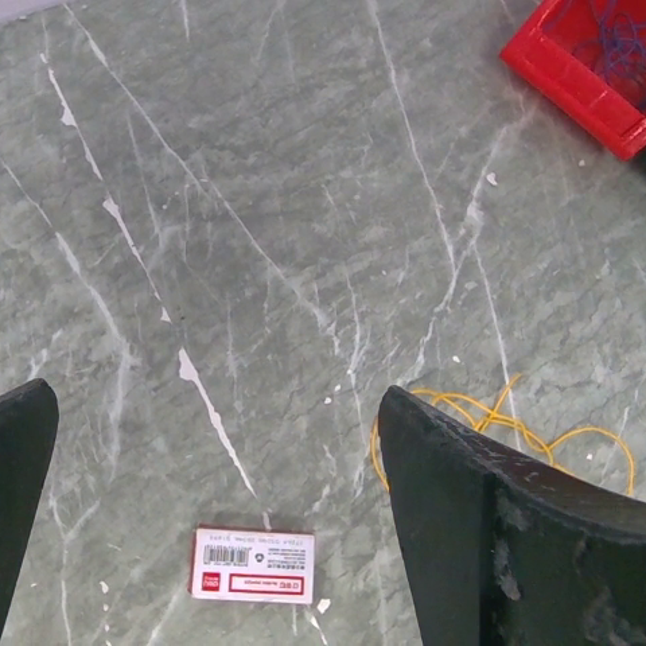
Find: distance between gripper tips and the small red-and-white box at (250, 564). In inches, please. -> 8.5
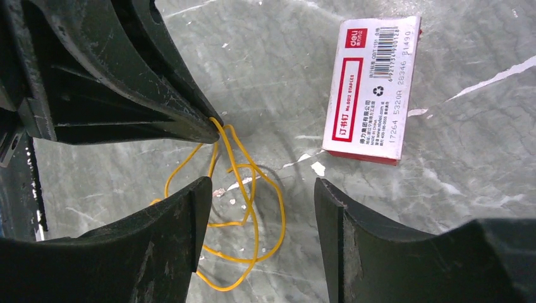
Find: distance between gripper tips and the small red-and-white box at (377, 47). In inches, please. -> 3.6
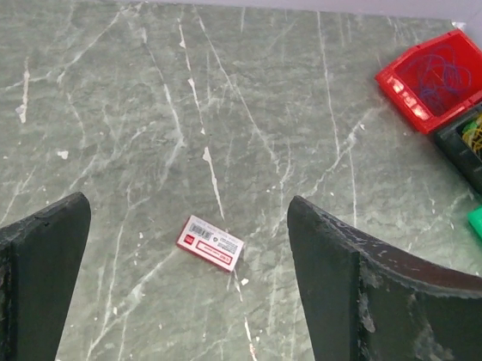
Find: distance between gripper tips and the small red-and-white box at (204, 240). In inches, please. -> 11.0
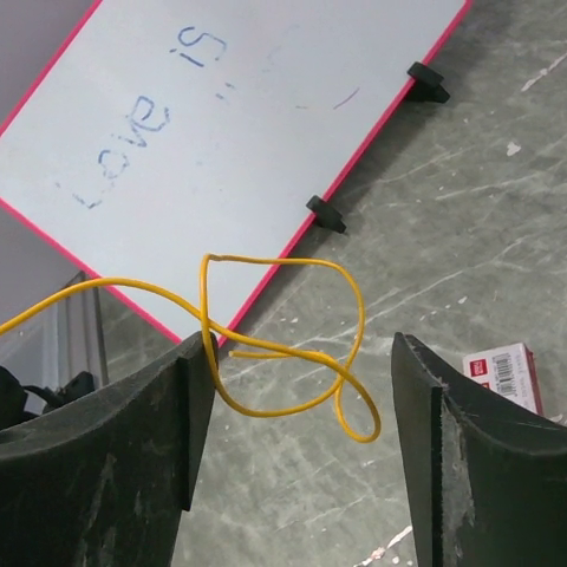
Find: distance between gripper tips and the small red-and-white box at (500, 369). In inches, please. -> 7.4
